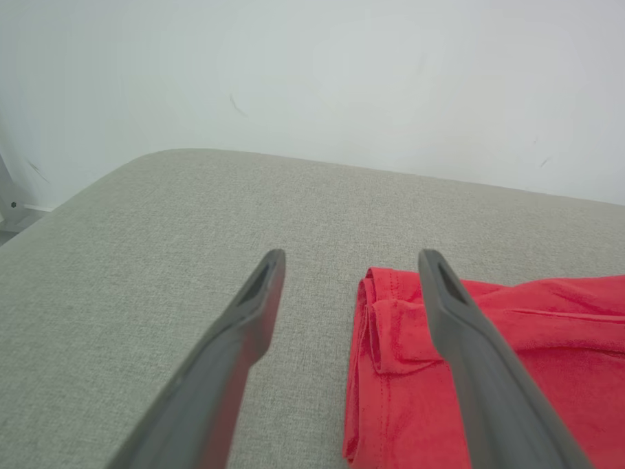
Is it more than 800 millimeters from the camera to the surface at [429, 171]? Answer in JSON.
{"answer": false}
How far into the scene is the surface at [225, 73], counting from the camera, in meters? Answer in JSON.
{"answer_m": 0.559}
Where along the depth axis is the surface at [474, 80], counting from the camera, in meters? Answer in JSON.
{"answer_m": 0.496}
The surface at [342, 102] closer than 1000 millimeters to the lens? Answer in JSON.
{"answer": true}
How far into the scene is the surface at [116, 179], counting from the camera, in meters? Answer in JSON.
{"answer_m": 0.386}
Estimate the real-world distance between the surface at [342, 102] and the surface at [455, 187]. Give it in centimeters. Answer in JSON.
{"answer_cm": 26.0}
